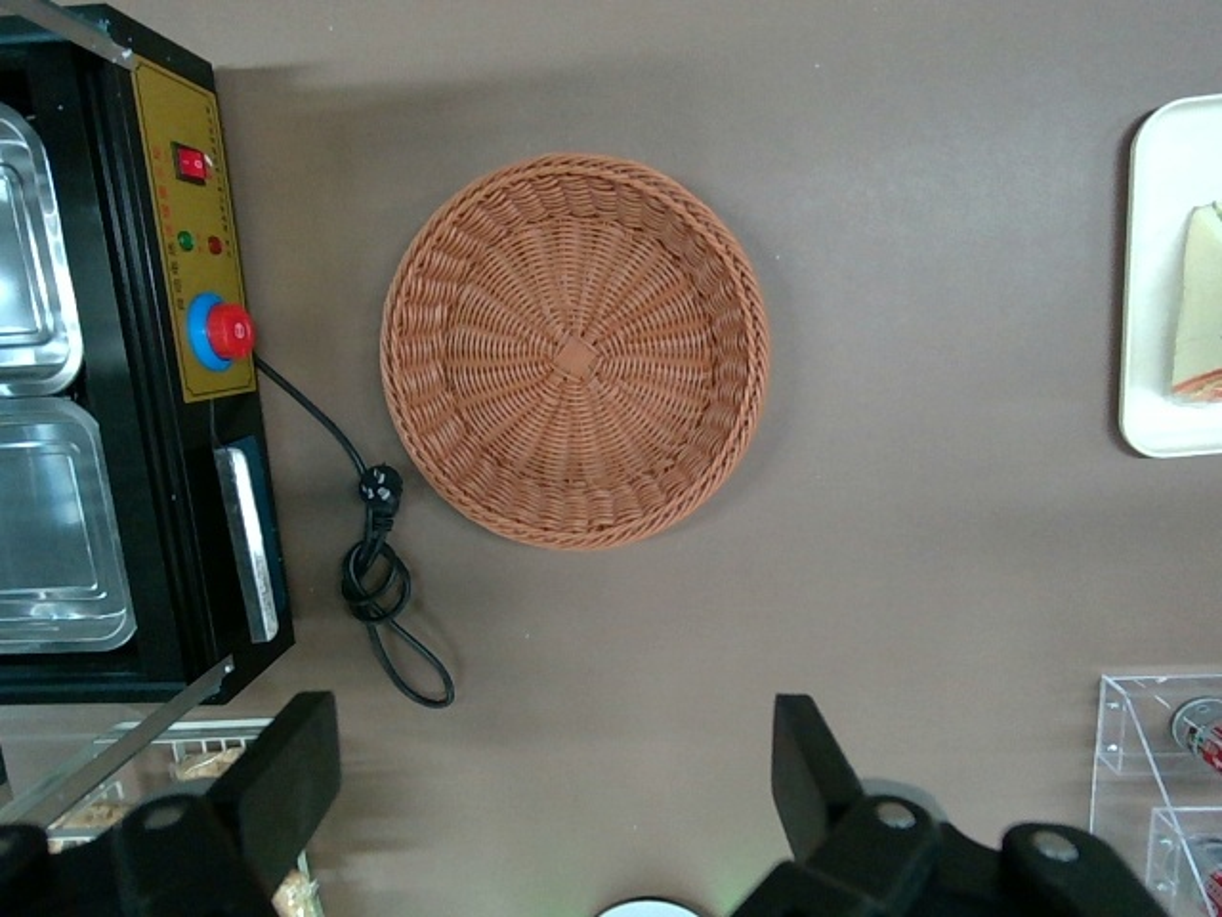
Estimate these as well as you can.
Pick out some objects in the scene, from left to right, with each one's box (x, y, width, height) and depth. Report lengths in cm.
1. black toaster oven: [0, 6, 292, 697]; 52.0 cm
2. round wicker basket: [382, 155, 387, 393]; 59.0 cm
3. clear plastic container: [1090, 674, 132, 243]; 65.4 cm
4. white rectangular plate: [1119, 96, 103, 361]; 54.8 cm

